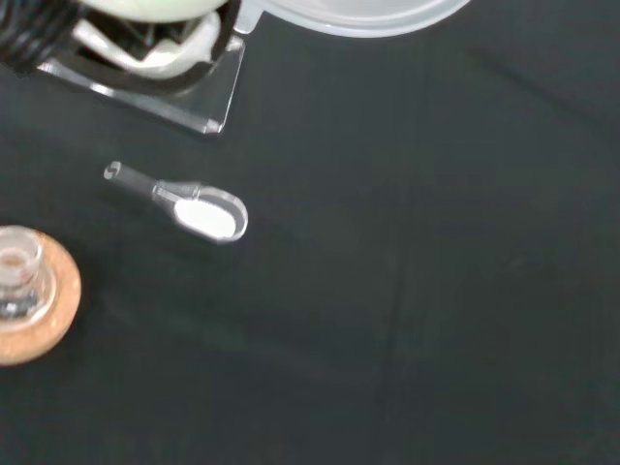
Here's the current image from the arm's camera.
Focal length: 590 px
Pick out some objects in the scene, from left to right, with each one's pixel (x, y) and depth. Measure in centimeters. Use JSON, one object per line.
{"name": "small glass bottle", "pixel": [27, 284], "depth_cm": 34.9}
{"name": "round wooden coaster", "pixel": [34, 341], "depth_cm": 34.9}
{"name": "clear plastic scoop", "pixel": [216, 215], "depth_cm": 45.1}

